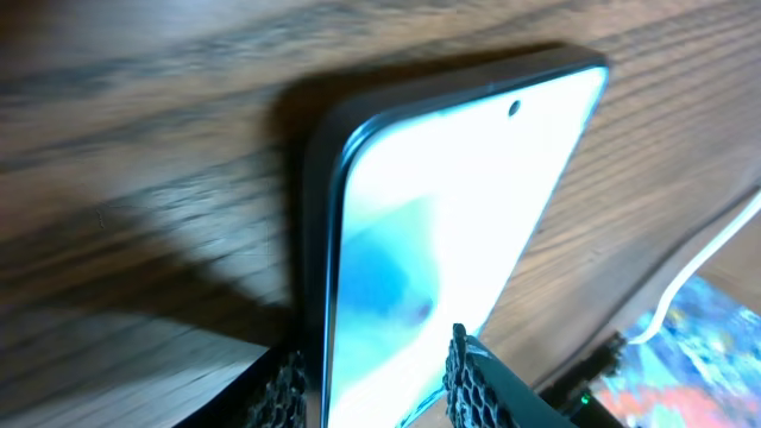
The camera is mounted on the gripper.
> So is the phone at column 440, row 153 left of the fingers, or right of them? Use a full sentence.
To bring the tool in line with the phone at column 440, row 153, nudge it right.
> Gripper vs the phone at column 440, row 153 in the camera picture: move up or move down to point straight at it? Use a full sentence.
In image space, the end effector points at the phone at column 440, row 153 after moving up.
